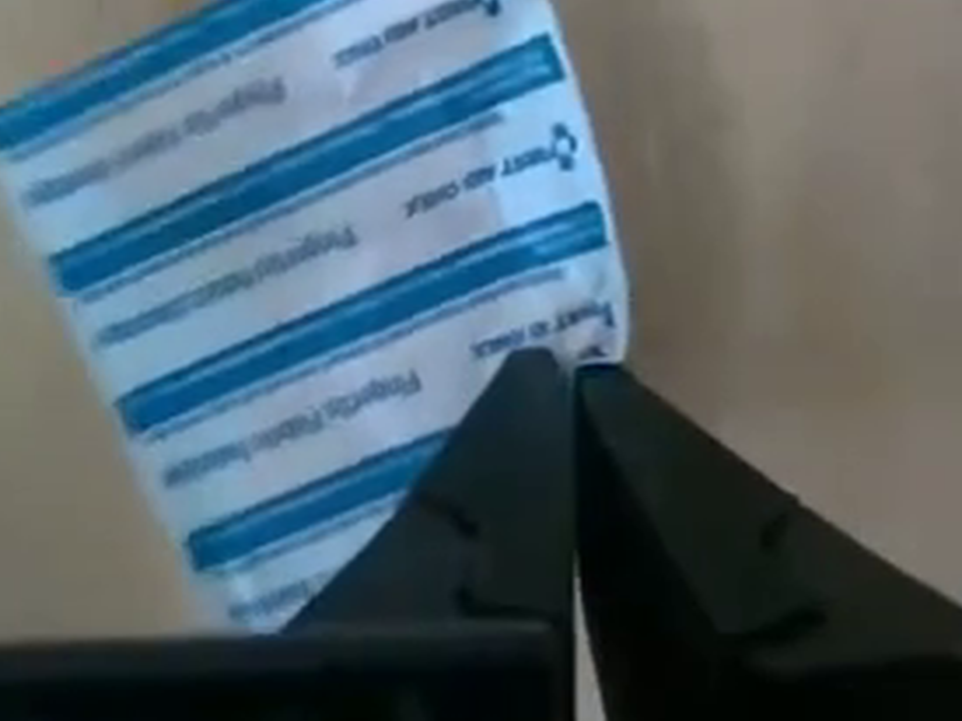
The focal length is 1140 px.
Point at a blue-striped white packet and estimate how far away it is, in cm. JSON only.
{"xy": [313, 302], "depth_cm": 11.4}
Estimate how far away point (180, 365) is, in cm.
11.7
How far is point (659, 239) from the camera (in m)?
0.108
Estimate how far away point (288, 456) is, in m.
0.116
